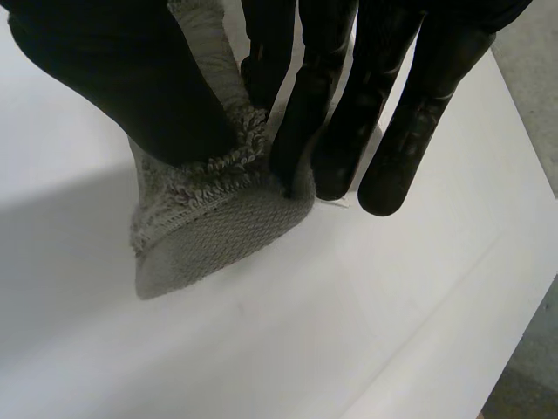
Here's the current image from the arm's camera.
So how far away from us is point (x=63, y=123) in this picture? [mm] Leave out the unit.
213
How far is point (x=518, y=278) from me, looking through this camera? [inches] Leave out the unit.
19
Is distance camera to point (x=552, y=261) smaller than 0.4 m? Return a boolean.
False
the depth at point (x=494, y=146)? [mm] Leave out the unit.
523
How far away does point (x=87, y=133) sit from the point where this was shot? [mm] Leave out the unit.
217
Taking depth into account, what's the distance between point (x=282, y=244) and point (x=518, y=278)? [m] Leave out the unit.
0.40
